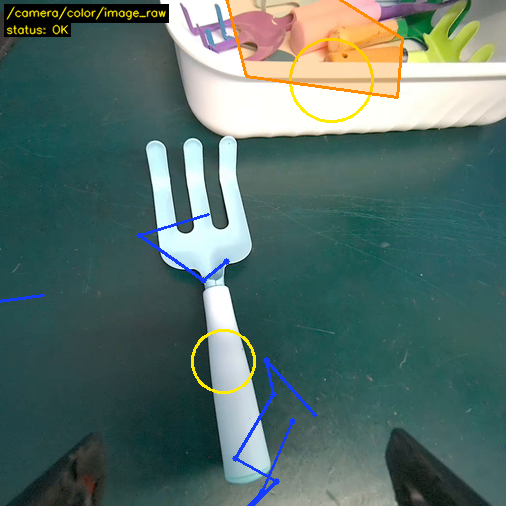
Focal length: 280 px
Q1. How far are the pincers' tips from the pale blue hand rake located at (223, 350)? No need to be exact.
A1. 7 cm

